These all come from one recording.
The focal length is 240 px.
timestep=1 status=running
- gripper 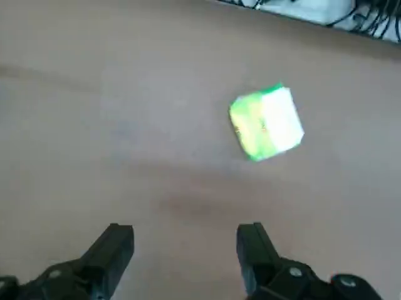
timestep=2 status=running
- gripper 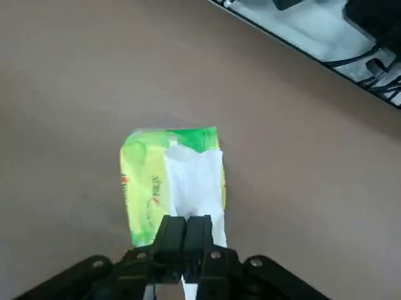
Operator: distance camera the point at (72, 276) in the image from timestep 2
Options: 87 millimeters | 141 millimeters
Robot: 87 millimeters
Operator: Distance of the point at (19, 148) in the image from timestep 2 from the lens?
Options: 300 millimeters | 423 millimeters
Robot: 300 millimeters
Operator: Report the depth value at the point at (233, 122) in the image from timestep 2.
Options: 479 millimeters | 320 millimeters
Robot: 320 millimeters
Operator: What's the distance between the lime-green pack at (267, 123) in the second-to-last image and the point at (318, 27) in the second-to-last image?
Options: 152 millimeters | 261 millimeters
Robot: 261 millimeters
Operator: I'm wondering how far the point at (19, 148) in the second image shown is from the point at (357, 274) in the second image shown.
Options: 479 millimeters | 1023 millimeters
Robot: 479 millimeters
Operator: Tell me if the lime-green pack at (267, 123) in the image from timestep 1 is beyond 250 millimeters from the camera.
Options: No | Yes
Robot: Yes
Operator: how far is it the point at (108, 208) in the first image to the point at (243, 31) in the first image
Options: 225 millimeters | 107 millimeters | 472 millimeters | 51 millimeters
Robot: 472 millimeters
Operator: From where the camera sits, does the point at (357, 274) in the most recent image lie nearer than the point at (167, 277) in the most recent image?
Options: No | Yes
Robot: No
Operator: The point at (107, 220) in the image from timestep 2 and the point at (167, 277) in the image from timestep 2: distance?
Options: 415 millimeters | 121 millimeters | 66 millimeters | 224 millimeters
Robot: 224 millimeters
